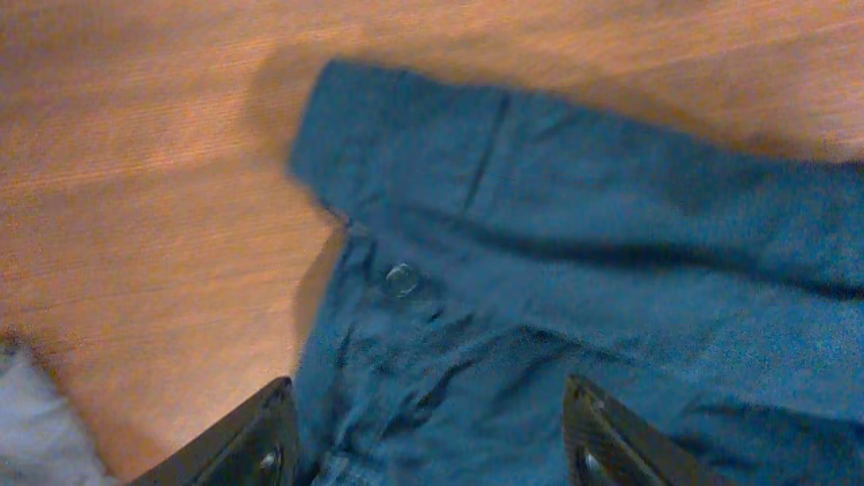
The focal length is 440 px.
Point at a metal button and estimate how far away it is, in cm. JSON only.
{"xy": [402, 277], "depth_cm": 25.9}
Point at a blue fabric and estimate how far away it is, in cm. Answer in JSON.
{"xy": [631, 257], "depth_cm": 24.1}
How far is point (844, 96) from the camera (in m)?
0.278
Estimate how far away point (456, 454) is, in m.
0.259
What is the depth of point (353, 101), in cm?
24.9
